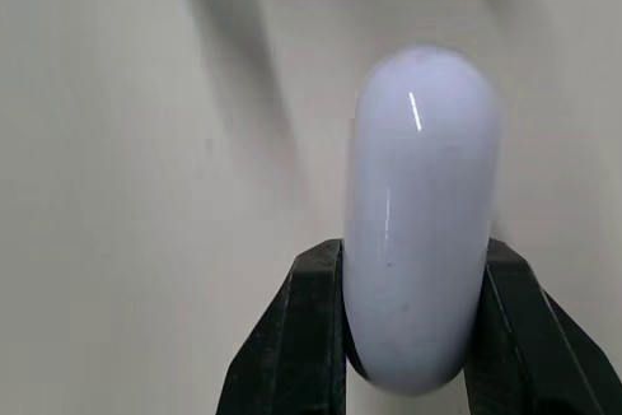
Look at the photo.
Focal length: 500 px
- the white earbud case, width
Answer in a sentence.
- I'd put it at 2.1 centimeters.
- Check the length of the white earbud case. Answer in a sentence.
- It's 5.0 centimeters long.
